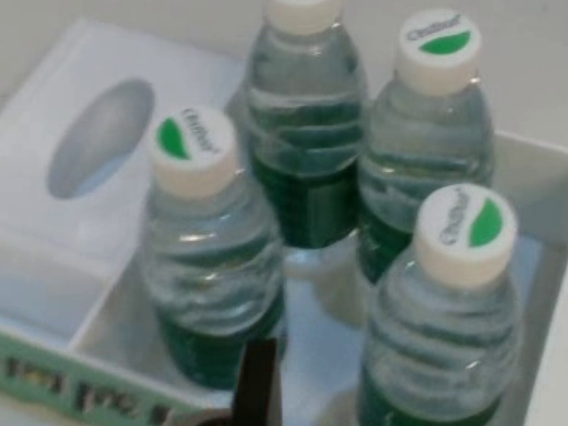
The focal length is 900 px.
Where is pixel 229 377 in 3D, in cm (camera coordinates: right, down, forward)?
(-2.5, 7.6, 41.8)

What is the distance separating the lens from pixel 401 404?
35.5 cm

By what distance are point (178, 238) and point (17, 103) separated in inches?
7.46

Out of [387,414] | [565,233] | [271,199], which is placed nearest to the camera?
[387,414]

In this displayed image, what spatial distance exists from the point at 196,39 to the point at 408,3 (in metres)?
0.152

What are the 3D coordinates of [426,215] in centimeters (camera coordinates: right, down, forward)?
(4.7, 0.1, 29.5)

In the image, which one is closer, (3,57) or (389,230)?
(389,230)

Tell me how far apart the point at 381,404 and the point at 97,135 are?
243mm

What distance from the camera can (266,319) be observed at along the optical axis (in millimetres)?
392

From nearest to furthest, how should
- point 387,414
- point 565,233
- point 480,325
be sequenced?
1. point 480,325
2. point 387,414
3. point 565,233

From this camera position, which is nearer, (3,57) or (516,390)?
(516,390)

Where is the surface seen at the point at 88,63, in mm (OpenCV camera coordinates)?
(-108, -83, 507)

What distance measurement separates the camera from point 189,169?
313 millimetres

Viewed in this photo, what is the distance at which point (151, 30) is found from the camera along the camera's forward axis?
633mm

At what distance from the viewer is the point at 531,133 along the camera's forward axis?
0.562 m

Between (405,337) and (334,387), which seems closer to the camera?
(405,337)

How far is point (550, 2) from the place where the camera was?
63.0 cm

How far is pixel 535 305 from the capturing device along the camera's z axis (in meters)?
0.486

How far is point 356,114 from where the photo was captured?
41.3 centimetres

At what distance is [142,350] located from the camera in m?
0.464

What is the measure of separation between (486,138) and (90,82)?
23.0 cm

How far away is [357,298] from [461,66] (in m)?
0.190

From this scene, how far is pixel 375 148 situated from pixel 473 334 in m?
0.103
